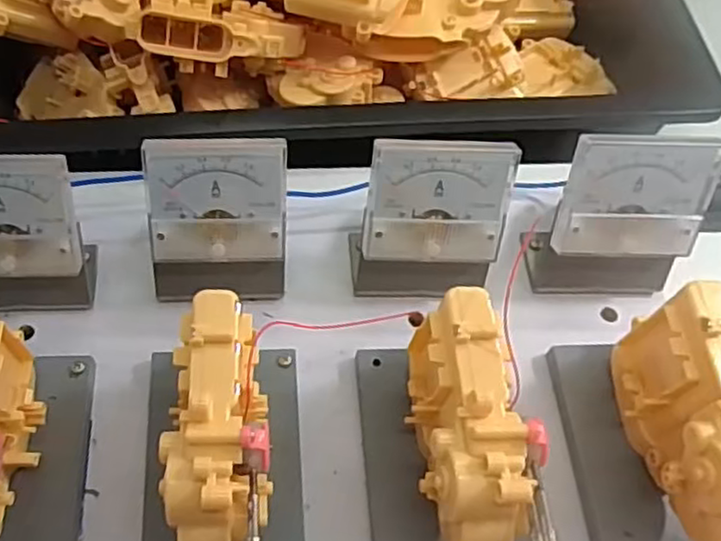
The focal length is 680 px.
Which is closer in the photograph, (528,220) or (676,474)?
(676,474)

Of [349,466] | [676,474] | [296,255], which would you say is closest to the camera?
[676,474]

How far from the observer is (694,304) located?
28.4 centimetres

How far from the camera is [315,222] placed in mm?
367

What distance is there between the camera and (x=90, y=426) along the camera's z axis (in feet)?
0.976

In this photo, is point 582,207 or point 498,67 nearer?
point 582,207

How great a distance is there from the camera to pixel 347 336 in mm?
344

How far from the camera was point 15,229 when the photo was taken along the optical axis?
29.6 centimetres

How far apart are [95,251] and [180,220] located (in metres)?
0.068

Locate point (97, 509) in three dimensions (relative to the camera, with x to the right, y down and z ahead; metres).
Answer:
(-0.117, 0.106, 0.283)

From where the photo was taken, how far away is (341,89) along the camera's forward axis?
0.422m

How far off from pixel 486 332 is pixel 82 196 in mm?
221

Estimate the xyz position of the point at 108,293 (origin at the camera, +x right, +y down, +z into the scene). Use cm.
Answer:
(-13.1, 1.2, 33.7)

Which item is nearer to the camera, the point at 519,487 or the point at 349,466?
the point at 519,487

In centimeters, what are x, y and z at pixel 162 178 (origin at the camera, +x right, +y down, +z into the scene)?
(-8.9, -4.1, 29.9)

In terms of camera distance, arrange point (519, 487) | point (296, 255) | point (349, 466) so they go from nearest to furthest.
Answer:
point (519, 487) → point (349, 466) → point (296, 255)

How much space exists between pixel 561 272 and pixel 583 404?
72 millimetres

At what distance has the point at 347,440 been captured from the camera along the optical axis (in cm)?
31.5

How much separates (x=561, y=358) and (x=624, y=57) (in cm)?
25.8

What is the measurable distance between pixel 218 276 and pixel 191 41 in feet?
0.495

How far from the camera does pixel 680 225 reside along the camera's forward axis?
1.132ft

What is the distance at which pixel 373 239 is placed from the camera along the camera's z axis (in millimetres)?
322
